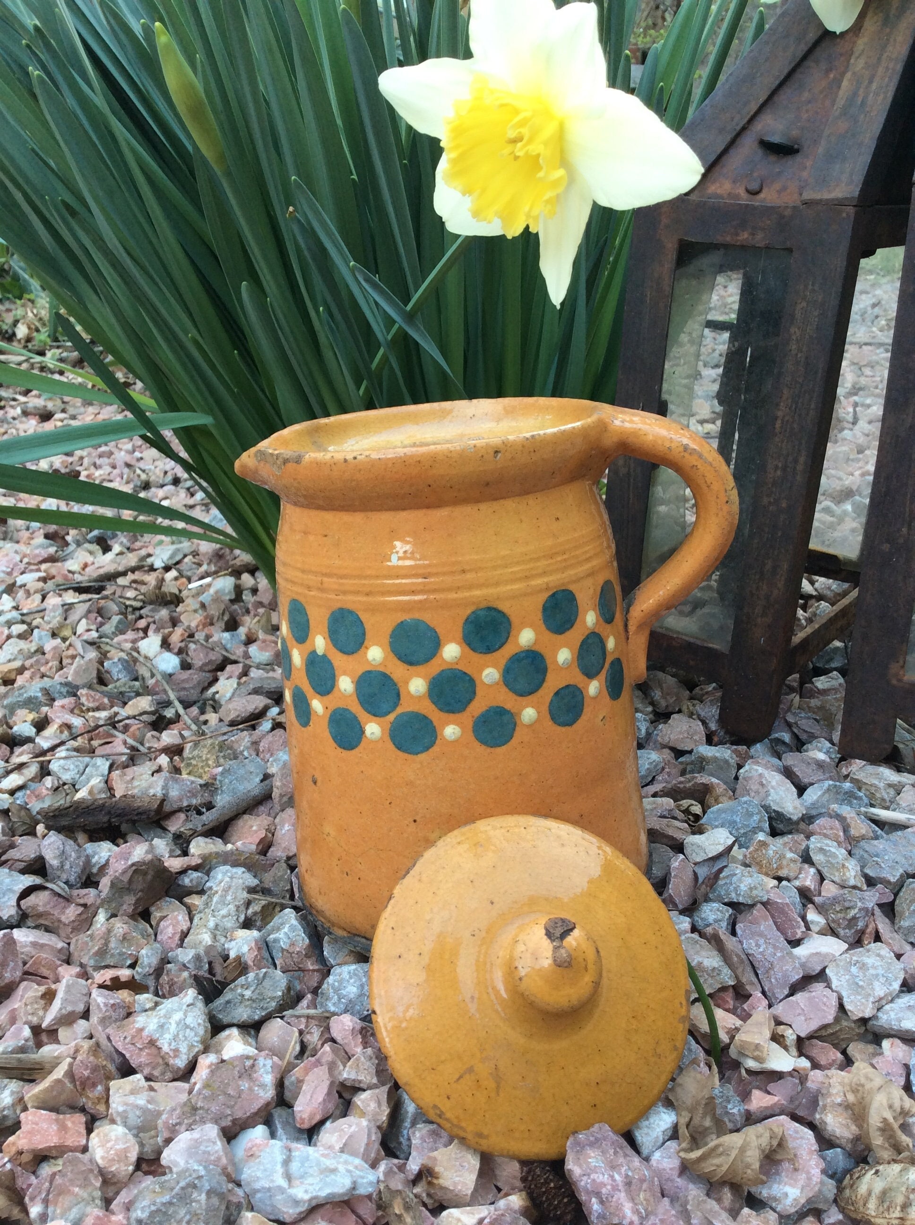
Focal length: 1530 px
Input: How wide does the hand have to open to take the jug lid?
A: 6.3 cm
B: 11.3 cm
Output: B
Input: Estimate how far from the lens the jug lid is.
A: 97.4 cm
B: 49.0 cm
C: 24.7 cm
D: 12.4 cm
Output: B
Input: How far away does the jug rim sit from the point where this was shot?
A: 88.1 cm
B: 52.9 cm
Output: B
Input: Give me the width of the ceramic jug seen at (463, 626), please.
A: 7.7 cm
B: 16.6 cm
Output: B
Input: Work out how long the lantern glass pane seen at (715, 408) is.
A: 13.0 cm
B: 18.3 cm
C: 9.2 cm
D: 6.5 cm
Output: B
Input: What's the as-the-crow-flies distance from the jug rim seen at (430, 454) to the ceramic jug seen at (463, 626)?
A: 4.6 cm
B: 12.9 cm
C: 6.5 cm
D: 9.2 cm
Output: C
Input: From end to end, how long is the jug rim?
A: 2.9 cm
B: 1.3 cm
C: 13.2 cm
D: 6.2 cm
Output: C
